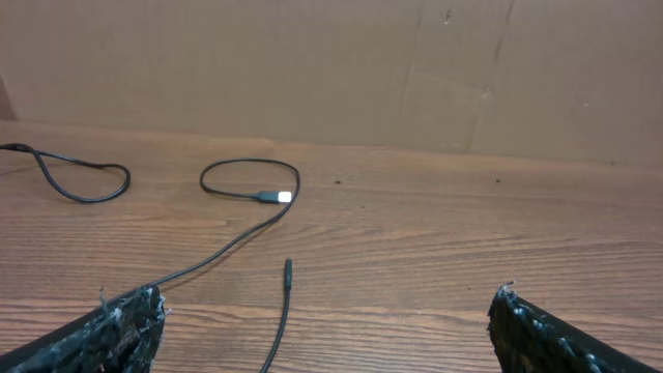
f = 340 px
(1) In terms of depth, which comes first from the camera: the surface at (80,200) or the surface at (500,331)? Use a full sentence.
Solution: Out of the surface at (80,200) and the surface at (500,331), closest to the camera is the surface at (500,331).
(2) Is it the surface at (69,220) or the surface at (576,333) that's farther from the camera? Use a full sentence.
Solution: Of the pair the surface at (69,220) and the surface at (576,333), the one farther out is the surface at (69,220).
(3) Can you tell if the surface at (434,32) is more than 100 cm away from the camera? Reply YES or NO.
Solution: NO.
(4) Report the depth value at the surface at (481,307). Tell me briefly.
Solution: The camera depth at the surface at (481,307) is 31.7 cm.
